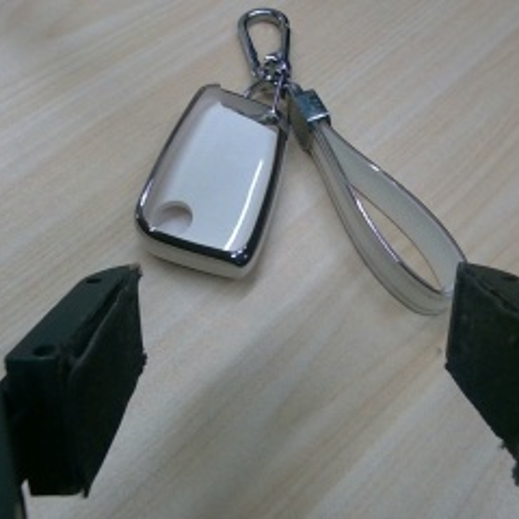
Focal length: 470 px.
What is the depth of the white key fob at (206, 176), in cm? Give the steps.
Physical size ≈ 4.0 cm
Endpoints: (159, 161), (274, 199)
Size in the image = sqrt((274 - 159)^2 + (199 - 161)^2) = 121 px
Distance from the camera = focal length * physical size / size in the image = 470 * 4.0 / 121 = 15.5 cm
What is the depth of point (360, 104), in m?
0.187
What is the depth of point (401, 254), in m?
0.159
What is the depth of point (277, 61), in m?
0.189
